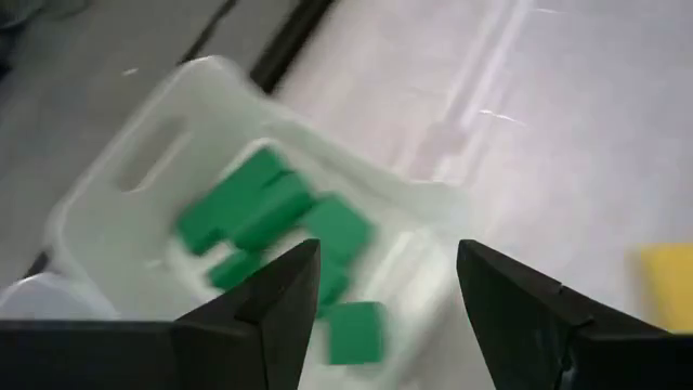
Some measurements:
Can you tell how far the point at 216,314 is from the camera?
(A) 6.4 cm
(B) 4.5 cm
(A) 6.4 cm
the depth at the point at 130,103?
(A) 94.6 cm
(B) 160.1 cm
(B) 160.1 cm
Any idea how far the point at 216,314 is from the point at 341,220?
(A) 35.2 cm
(B) 15.0 cm
(C) 53.9 cm
(D) 23.0 cm
(B) 15.0 cm
Would you say the point at 507,140 lies more than 40 cm from where the camera is?
(A) No
(B) Yes
(A) No
I want the one farther from the camera, the point at 450,101 or the point at 551,362.
(A) the point at 551,362
(B) the point at 450,101
(B) the point at 450,101
between the point at 475,57 and the point at 341,220 which is further from camera
(A) the point at 475,57
(B) the point at 341,220
(A) the point at 475,57
